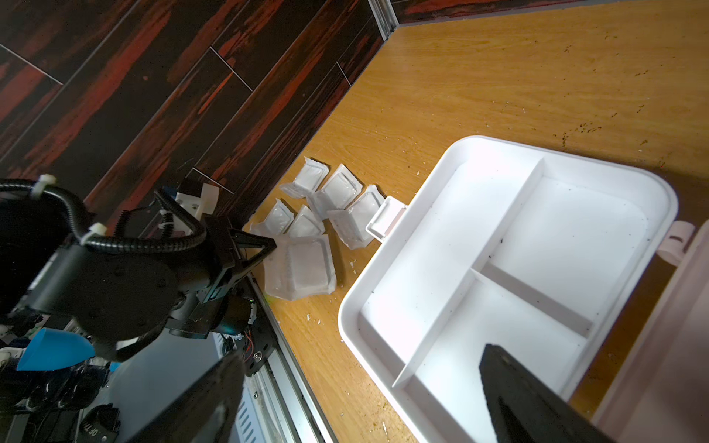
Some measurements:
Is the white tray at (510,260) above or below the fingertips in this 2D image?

Above.

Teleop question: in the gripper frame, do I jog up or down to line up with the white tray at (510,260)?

Down.

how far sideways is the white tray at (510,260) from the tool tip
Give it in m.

Right 0.118 meters.

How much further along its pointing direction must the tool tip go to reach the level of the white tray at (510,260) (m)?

About 0.100 meters.

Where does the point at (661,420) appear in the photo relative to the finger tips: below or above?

Below.

